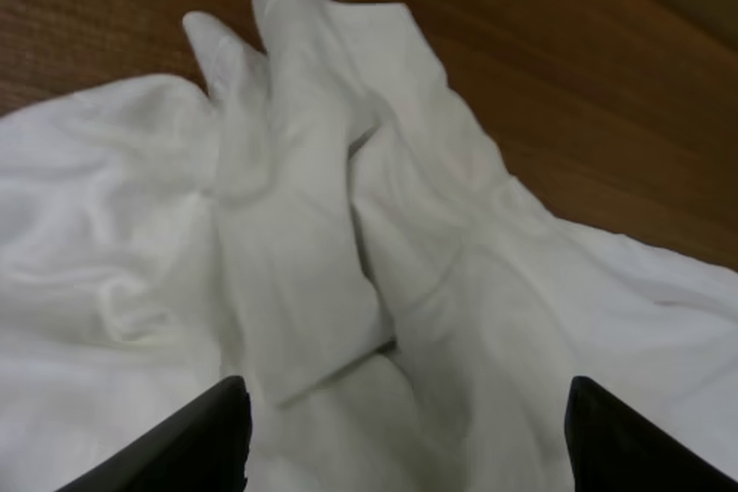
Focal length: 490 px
In image space, the end effector points at the white garment located at (159,216) after moving up.
Centering the tool tip on the white garment located at (159,216) calls for a sideways translation of 0.076 m to the left.
Measured along the approach axis, the fingertips are short of the white garment located at (159,216) by 0.063 m.
